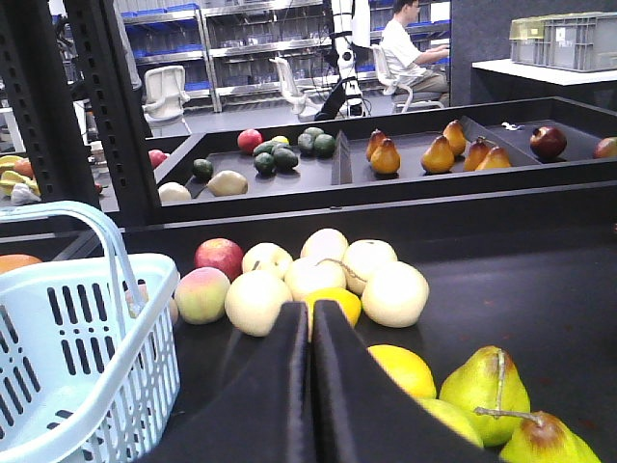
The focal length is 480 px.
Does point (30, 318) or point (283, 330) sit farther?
point (30, 318)

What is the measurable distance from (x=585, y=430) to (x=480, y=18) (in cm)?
287.0

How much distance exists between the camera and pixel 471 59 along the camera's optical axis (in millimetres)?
2926

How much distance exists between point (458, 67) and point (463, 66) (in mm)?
29

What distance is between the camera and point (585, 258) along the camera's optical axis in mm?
721

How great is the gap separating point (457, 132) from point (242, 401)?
1.257 m

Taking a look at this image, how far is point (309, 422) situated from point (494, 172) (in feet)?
2.879

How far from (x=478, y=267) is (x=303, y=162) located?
0.764 metres

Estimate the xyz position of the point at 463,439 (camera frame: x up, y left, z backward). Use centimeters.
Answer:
(-3.0, -2.1, -6.5)

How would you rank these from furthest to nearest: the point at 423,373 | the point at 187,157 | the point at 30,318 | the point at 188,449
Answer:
the point at 187,157 → the point at 30,318 → the point at 423,373 → the point at 188,449

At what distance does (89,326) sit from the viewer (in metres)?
0.541

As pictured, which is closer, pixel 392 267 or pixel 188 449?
pixel 188 449

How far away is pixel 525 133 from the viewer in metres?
1.417

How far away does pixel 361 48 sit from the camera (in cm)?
238.8

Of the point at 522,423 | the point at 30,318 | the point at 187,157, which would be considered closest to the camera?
the point at 522,423

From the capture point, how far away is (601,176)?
0.902 metres

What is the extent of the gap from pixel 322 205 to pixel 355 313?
0.370 metres

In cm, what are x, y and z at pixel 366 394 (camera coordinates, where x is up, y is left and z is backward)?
(-2.8, -1.0, -7.7)

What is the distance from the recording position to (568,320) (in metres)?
0.585

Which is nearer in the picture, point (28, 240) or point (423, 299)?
point (423, 299)

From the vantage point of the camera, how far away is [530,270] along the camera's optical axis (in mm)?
705

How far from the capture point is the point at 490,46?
289.2cm

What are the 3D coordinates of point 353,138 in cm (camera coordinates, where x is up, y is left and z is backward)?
(26.5, -15.7, -158.7)
